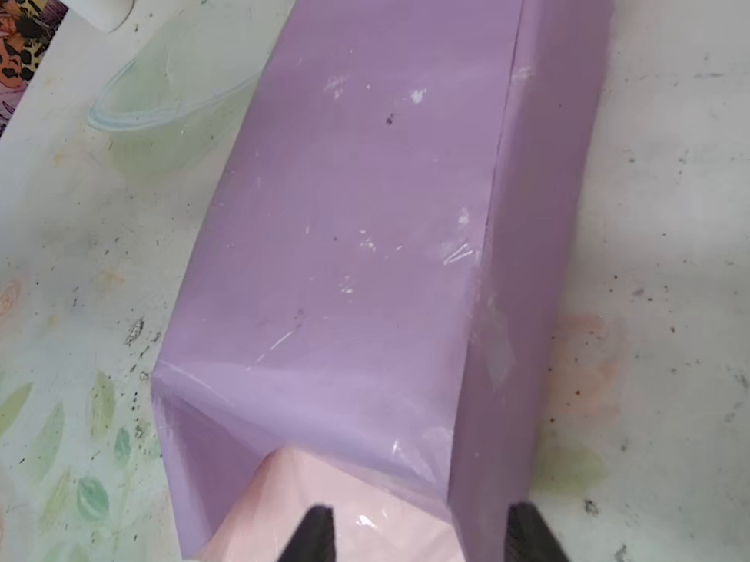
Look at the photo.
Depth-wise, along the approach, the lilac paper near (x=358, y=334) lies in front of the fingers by 76 mm.
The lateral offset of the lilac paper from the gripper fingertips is 18 mm to the left.
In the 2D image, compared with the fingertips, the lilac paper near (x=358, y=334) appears higher.
